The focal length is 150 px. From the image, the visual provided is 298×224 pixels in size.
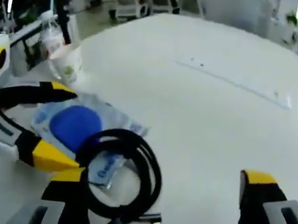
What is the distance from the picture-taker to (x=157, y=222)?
123mm

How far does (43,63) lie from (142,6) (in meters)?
2.690

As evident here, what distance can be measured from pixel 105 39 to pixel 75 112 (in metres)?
0.403

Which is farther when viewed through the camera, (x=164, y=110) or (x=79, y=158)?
(x=164, y=110)

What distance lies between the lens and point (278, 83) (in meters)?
0.282

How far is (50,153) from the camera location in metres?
0.103

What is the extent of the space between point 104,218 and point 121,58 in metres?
0.363

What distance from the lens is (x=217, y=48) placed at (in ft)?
1.355

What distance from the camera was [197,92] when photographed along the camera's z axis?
0.267m

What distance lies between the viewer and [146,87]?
0.286 metres

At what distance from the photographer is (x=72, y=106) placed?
0.243m

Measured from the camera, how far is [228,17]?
2.380ft

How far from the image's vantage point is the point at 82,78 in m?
0.312

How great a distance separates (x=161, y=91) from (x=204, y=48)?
0.254 m

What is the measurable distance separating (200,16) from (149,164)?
2273 millimetres

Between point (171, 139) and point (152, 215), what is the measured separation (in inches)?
4.17

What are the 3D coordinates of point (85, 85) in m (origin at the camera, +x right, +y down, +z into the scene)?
(-0.138, -0.055, 0.304)

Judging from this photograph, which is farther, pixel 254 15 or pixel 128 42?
pixel 254 15

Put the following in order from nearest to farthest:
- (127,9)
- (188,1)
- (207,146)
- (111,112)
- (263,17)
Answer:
(207,146), (111,112), (263,17), (188,1), (127,9)

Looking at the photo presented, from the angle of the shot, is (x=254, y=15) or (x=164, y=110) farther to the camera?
(x=254, y=15)

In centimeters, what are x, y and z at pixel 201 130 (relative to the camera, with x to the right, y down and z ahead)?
(7.6, 2.8, 20.9)

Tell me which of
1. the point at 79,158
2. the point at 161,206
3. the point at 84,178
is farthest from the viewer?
the point at 79,158

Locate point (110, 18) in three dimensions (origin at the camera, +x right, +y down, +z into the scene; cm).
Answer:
(-120.8, -276.1, 378.8)
